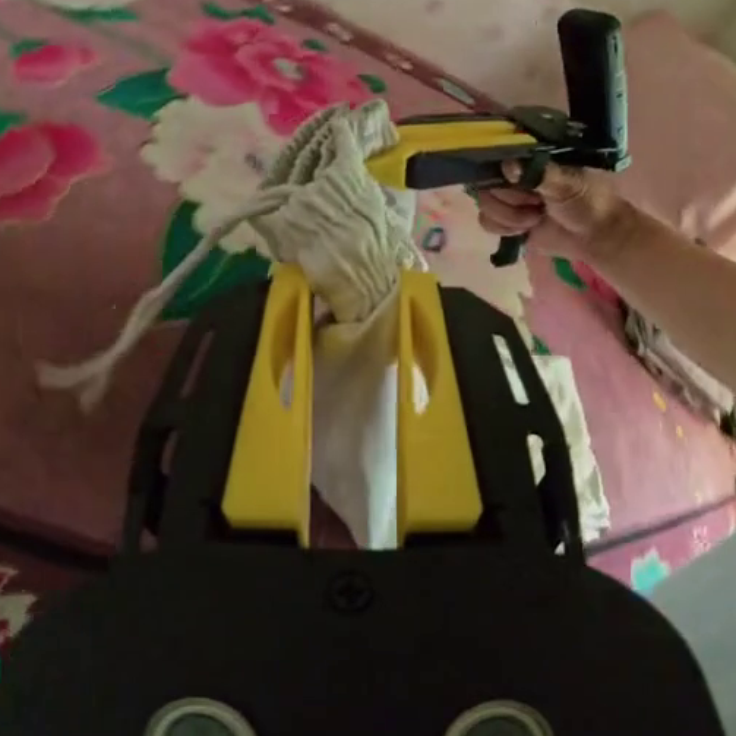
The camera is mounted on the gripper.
Question: Give a pixel on a drawstring, and its distance along the optical axis in m. Not visible? Then just say "n/a".
Answer: <138, 321>, 0.322 m

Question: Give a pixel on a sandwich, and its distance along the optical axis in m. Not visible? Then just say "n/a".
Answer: n/a

Question: how far away is the spot at <310, 34> from the camera in this shot
Answer: Around 0.943 m.

Question: Between the spot at <145, 166> and the spot at <145, 288>, which is further from where the shot was taken?
Answer: That would be the spot at <145, 166>.

